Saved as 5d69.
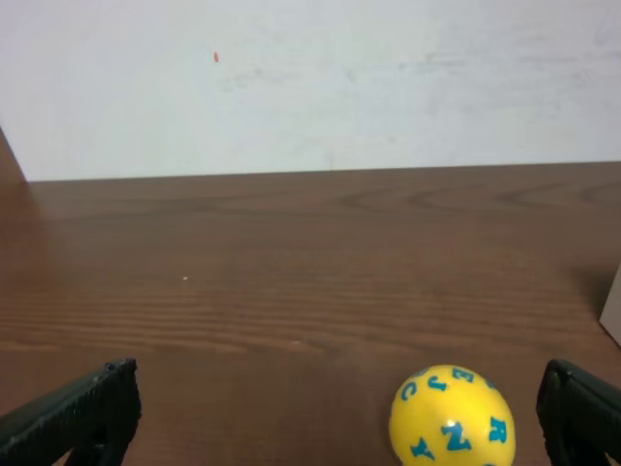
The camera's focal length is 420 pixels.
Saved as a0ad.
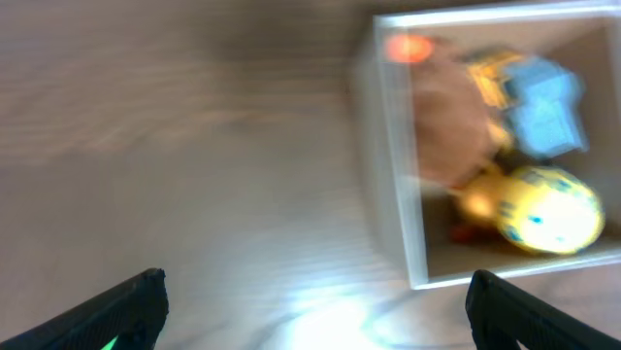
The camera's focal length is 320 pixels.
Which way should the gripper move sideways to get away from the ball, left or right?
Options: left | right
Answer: left
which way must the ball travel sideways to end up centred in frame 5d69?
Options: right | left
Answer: left
